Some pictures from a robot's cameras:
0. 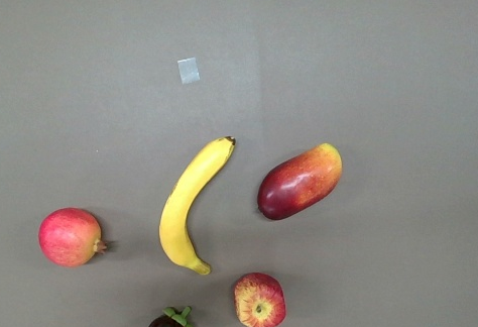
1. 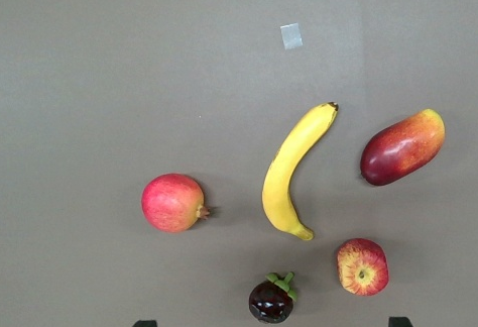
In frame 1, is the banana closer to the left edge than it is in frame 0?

no

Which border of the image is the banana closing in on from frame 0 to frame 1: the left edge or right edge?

right edge

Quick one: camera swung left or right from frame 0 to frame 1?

left

